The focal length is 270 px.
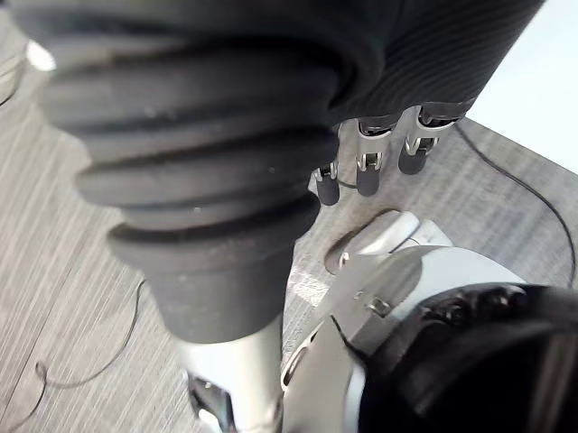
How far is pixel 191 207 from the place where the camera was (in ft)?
0.193

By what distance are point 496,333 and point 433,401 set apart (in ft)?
0.092

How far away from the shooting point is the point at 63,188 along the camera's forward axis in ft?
2.373

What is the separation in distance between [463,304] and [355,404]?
56 millimetres

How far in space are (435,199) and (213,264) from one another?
0.660m

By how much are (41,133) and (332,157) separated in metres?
0.947

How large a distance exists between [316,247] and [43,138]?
773mm

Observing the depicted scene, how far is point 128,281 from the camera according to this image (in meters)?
0.716

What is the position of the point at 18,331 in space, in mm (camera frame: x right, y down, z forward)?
(-754, 299, 770)

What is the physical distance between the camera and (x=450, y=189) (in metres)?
0.606

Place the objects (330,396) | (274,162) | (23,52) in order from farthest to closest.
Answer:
(23,52) → (330,396) → (274,162)

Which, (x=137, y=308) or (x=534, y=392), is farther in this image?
(x=137, y=308)

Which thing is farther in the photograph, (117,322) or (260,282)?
(117,322)

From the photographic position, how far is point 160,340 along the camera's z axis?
71.5cm

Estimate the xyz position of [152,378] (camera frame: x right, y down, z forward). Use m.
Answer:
(-0.345, 0.403, 0.727)

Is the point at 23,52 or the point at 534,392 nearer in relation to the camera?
the point at 534,392

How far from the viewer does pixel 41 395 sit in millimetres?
778

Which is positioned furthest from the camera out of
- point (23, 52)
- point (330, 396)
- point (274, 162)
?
point (23, 52)

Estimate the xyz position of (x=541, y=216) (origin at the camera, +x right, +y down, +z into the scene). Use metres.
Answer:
(0.564, -0.024, 0.590)

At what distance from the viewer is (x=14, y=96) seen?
2.374 ft

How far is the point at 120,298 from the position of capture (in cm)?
72.2

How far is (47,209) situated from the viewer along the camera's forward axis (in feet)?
2.403

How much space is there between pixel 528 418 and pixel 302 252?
1.933 ft
